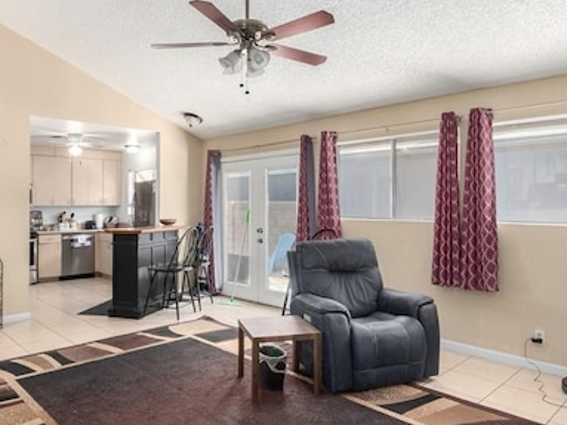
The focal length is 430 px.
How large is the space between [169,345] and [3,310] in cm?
215

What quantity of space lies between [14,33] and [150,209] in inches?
125

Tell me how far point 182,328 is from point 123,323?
747mm

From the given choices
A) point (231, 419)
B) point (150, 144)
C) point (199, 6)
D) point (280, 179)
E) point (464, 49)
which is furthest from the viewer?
point (150, 144)

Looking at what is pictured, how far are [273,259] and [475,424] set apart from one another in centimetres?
351

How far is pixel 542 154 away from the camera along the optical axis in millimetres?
3933

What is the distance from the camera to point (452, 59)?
373 centimetres

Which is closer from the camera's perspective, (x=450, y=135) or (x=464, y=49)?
(x=464, y=49)

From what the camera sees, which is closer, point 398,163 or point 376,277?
point 376,277

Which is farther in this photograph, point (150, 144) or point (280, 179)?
point (150, 144)

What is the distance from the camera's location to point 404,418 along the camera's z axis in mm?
2954

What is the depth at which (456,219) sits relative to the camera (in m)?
4.17

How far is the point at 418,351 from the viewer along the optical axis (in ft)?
11.3

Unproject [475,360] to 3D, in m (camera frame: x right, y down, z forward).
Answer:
(1.77, 1.37, 4.15)

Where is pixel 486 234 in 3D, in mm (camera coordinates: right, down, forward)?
(1808, 193, 3993)

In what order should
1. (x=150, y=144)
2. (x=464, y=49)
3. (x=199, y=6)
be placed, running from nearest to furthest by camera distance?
(x=199, y=6)
(x=464, y=49)
(x=150, y=144)

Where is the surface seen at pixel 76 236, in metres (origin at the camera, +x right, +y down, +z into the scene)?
(-3.83, 0.43, 7.71)

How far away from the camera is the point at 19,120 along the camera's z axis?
4.87m

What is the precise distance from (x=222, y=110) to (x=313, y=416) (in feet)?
13.0

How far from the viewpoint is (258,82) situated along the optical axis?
467cm

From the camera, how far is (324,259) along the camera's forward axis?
388cm

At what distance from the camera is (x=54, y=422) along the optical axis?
106 inches

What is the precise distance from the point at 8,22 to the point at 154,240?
305 cm
